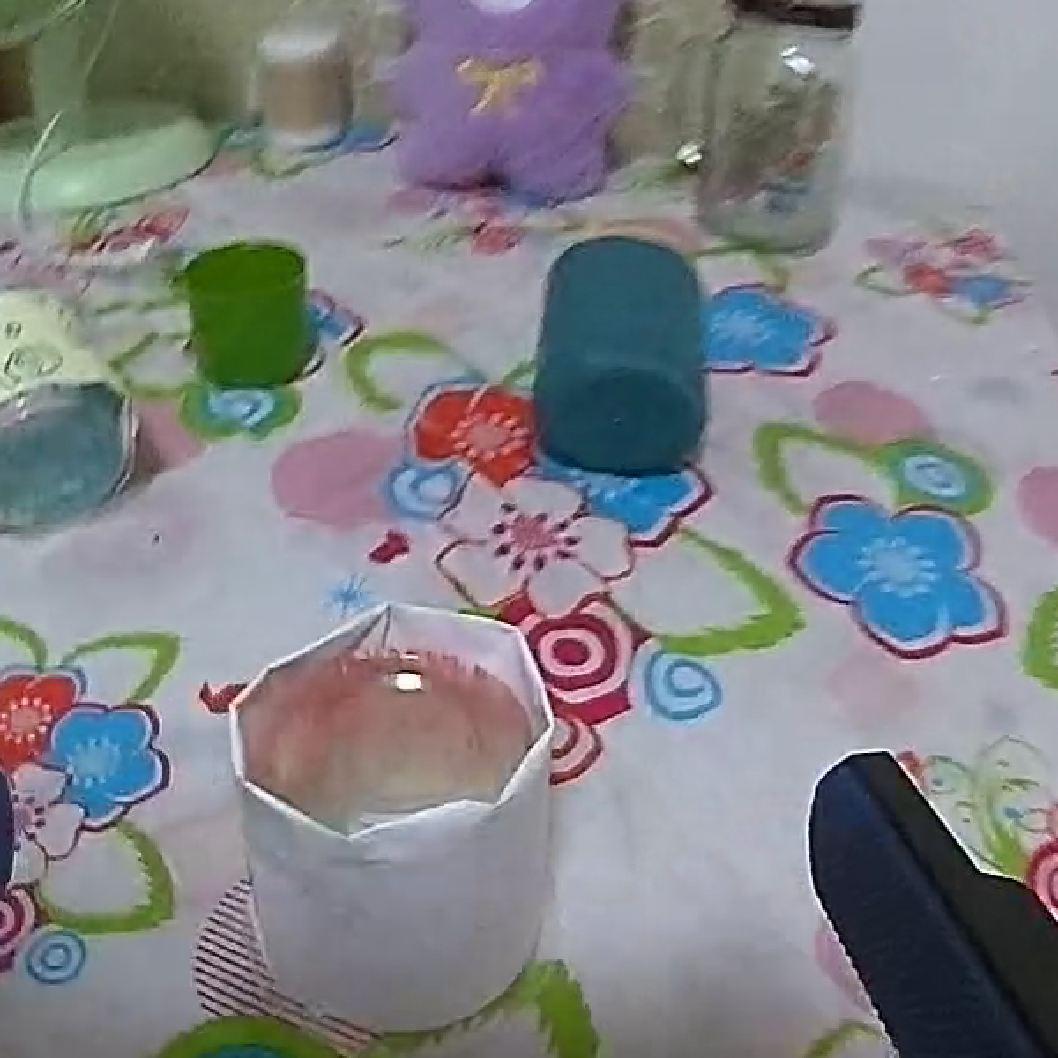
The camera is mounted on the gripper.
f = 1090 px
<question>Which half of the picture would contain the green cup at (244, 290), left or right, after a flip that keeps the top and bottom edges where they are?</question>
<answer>Right</answer>
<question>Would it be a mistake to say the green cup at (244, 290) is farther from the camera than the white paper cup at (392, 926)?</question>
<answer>No</answer>
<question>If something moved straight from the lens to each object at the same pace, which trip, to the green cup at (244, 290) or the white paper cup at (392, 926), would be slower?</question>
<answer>The green cup</answer>
